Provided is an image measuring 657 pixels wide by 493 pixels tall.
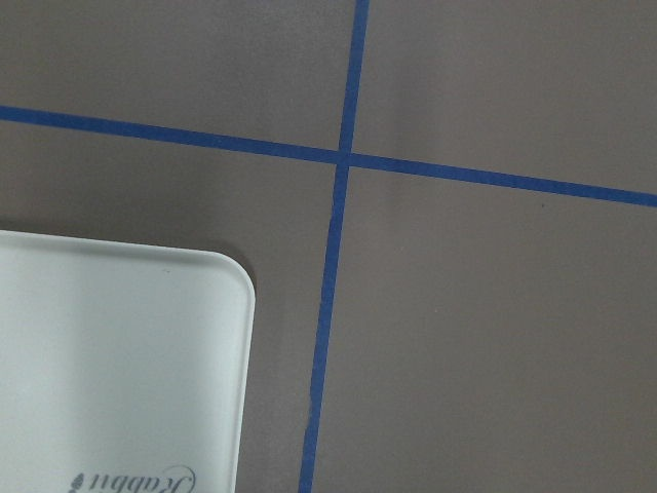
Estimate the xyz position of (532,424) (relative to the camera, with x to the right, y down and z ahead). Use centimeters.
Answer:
(16.5, 14.6, 38.2)

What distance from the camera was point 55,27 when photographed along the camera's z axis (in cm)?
33.2

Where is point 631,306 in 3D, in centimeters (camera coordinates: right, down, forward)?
(25.0, 5.1, 39.0)

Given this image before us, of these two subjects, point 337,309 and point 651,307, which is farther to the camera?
point 651,307

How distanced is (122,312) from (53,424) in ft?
0.306

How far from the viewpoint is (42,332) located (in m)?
0.334

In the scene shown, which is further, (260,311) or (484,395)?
(484,395)

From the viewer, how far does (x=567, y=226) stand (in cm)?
38.1

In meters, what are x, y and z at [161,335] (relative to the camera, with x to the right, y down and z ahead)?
(-0.121, 0.066, 0.344)

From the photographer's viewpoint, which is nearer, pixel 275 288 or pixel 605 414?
pixel 275 288

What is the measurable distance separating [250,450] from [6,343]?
0.190 metres

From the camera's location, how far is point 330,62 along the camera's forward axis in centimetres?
35.5

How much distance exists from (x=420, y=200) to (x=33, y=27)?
30.4 centimetres

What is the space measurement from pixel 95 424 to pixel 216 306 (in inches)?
4.72

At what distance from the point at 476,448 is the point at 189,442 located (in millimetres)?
223

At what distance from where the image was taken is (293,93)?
1.156ft

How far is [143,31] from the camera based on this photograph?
339 mm

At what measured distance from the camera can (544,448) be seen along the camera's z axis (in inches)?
15.13

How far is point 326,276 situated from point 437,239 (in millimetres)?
91

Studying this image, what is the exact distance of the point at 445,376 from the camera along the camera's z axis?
373mm

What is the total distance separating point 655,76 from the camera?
0.386 meters
